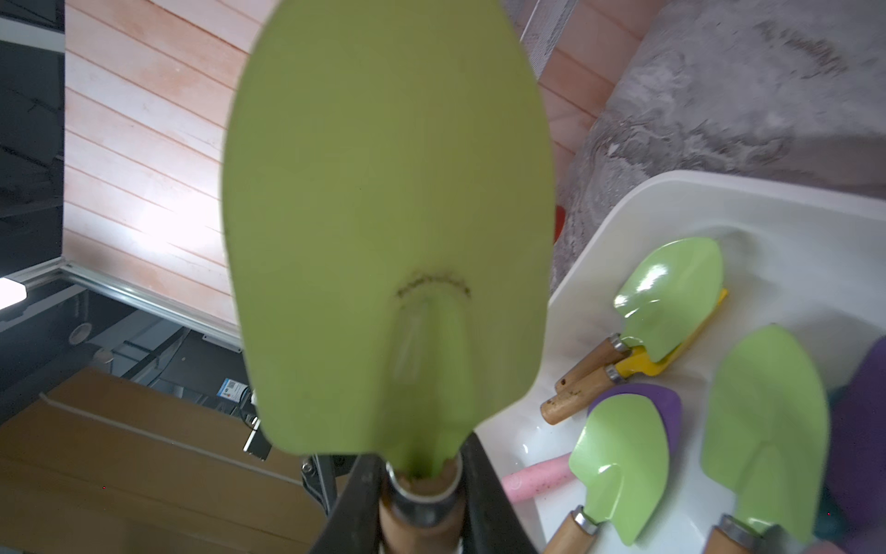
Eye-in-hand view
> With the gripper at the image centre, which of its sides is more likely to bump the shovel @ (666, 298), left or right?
Right.
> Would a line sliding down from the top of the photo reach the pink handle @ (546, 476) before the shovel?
No.
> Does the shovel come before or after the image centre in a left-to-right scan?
After.
